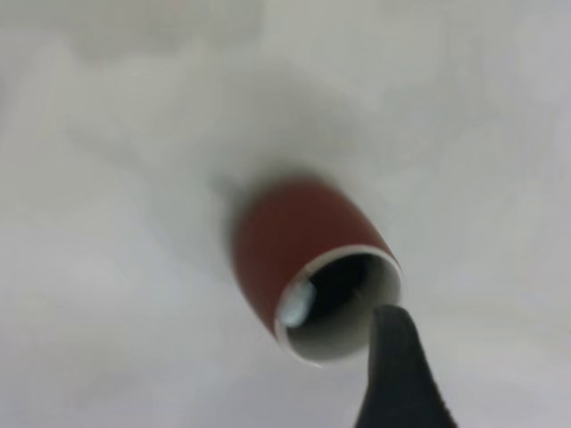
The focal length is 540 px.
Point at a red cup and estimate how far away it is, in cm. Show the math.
Location: (302, 235)
Edges: (257, 314), (371, 225)
Apparent span = √((371 - 257)² + (314 - 225)²) = 145 px
Actual span ≈ 8.8 cm
Distance from the camera = focal length × actual span / apparent span = 540 × 8.8 / 145 = 32.8 cm
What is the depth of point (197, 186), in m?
0.345
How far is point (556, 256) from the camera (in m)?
0.479
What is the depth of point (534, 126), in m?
0.411
